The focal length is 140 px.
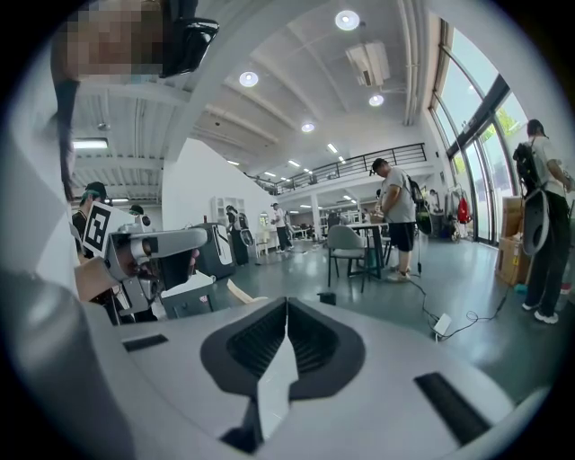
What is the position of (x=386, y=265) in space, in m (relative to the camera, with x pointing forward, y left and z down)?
(2.006, -1.675, 0.588)

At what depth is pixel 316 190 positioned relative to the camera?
6.34 metres

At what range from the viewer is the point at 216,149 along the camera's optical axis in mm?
6496

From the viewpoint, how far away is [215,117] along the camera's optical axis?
445.6 cm

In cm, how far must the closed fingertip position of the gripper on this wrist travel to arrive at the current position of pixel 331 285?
182.4

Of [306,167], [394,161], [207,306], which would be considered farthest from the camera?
[306,167]

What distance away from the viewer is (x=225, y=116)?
453.4 centimetres

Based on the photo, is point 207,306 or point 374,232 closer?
point 207,306

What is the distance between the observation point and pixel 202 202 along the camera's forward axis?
3.12 metres

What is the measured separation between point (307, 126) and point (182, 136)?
4951mm

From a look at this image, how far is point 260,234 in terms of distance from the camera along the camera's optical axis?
427.2cm

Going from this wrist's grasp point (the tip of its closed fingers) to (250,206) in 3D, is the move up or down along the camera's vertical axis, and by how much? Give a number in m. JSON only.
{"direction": "up", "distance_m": 0.897}

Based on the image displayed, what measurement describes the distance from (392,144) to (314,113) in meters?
3.71

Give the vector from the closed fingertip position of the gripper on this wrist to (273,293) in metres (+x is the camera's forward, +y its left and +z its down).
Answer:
(1.571, 0.202, 0.760)

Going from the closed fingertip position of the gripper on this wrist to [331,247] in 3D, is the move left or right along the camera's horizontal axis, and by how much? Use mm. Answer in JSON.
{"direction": "right", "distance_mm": 509}

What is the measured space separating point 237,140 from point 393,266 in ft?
27.69

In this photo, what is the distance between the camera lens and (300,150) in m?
7.05

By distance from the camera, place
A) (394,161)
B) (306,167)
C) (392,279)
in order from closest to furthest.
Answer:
(392,279) < (394,161) < (306,167)

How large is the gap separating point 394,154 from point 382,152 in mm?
553

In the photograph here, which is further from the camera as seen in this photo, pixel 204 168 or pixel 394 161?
pixel 394 161

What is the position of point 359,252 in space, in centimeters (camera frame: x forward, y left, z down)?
(151.4, -84.6, 26.0)

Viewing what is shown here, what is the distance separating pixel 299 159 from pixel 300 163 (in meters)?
0.46

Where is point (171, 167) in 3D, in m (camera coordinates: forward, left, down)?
(2.028, 2.345, -1.267)

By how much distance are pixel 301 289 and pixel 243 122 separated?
286.38 inches

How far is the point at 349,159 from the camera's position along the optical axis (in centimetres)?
552.0

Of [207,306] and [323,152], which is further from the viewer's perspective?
[323,152]

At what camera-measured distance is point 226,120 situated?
4.86 meters
